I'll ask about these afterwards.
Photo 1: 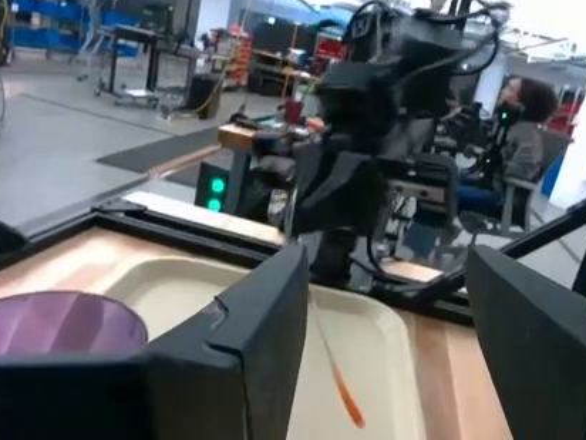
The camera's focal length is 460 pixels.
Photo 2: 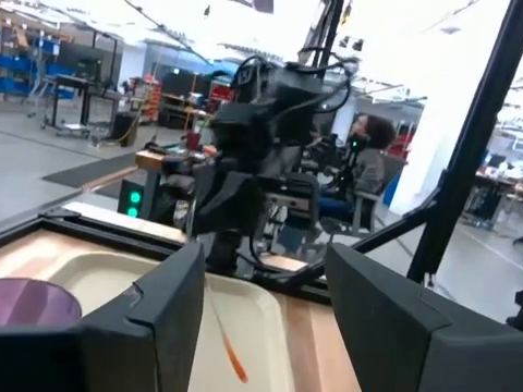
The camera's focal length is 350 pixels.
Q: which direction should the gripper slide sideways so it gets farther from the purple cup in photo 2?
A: Right.
